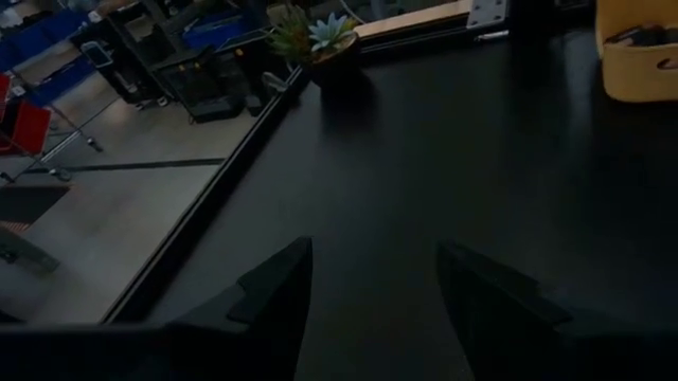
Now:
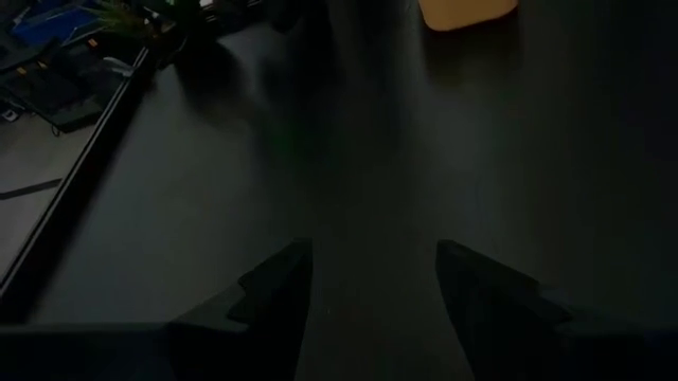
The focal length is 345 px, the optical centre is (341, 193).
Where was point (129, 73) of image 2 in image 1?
[283, 89]
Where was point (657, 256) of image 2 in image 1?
out of view
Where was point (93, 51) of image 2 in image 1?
[238, 59]
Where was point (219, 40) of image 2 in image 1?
[364, 71]
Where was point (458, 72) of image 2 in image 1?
[639, 150]
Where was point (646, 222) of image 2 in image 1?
out of view
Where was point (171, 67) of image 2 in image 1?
[317, 89]
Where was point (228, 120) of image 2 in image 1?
[368, 150]
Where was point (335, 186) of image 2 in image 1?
[477, 244]
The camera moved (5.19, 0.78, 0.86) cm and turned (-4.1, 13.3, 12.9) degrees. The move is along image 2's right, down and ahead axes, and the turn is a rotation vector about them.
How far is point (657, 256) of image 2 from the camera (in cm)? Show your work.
In image 1: out of view, so can't triangulate
Depth ~ 18.1 cm
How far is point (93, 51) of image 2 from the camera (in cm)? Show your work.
In image 1: (238, 59)
Lens distortion: small
With the camera's turn undone = (238, 59) rotated by (4.1, -13.3, -12.9) degrees = (102, 52)
Disparity in x = 102 - 93 = 9 px, too small to triangulate
Depth ~ 198.7 cm
